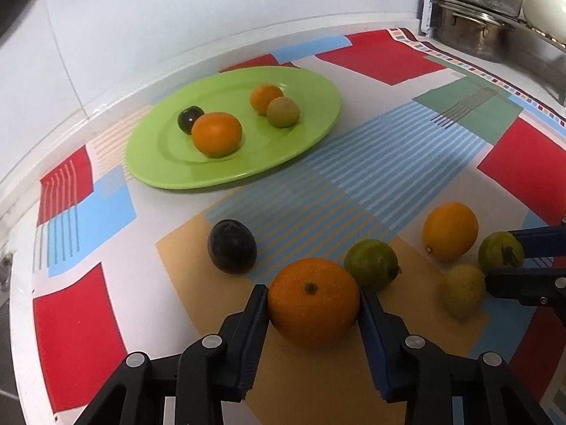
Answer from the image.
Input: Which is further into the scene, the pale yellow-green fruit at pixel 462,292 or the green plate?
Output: The green plate.
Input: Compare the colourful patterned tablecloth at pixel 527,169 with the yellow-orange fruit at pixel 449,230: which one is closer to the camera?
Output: The yellow-orange fruit.
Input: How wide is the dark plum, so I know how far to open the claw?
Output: About 2.7 centimeters.
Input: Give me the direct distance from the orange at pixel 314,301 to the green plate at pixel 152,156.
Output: About 19.8 centimeters.
